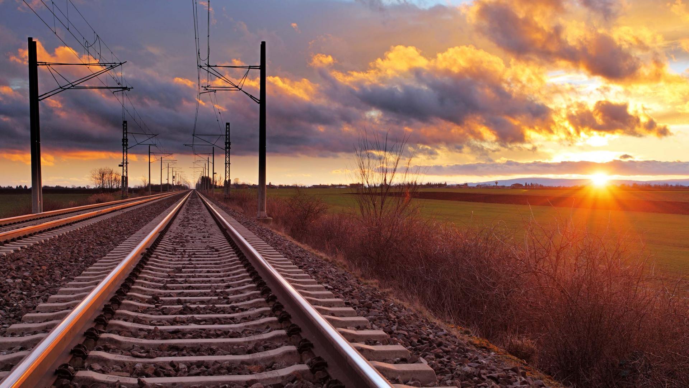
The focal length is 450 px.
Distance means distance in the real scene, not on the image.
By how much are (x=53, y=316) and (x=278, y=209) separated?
2050 cm

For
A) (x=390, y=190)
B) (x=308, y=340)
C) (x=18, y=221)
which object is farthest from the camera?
(x=18, y=221)

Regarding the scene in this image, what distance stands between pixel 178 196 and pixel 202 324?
250 ft

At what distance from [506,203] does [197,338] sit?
52.1m

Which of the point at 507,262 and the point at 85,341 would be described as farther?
the point at 507,262

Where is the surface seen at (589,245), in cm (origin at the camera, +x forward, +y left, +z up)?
(615, -335, -71)

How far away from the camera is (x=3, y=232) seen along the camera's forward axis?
11773 millimetres

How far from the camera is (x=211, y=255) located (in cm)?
971

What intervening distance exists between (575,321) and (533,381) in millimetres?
1843

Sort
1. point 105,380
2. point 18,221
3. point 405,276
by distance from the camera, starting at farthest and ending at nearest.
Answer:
1. point 18,221
2. point 405,276
3. point 105,380

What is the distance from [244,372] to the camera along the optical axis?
3430 mm

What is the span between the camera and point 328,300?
5621 mm

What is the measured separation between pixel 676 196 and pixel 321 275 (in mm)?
63501

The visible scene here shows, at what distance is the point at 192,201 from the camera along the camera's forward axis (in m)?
52.0

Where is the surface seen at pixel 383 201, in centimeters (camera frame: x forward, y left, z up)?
(1092, -95, -17)

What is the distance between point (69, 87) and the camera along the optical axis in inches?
787

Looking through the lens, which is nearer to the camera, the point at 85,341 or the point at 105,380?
the point at 105,380

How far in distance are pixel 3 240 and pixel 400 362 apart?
11843 millimetres

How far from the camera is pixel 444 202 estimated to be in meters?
59.7

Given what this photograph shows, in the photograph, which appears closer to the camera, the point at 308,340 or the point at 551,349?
the point at 308,340

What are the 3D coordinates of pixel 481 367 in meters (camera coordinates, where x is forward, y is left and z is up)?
(3.78, -1.16, -1.46)

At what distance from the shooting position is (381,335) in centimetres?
420

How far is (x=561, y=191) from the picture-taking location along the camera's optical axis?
253 feet
